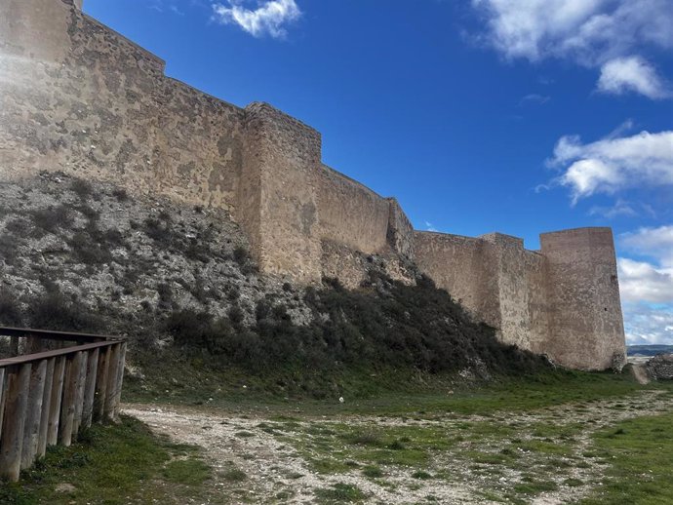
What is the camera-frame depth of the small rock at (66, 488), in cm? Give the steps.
Edges: (54, 488), (76, 488)
Actual size across the line of sight ≈ 22.7 cm
Apparent size = 76 - 54 = 22 px
Focal length ≈ 520 px
Depth = focal length · actual size / apparent size = 520 · 22.7 / 22 = 536.5 cm
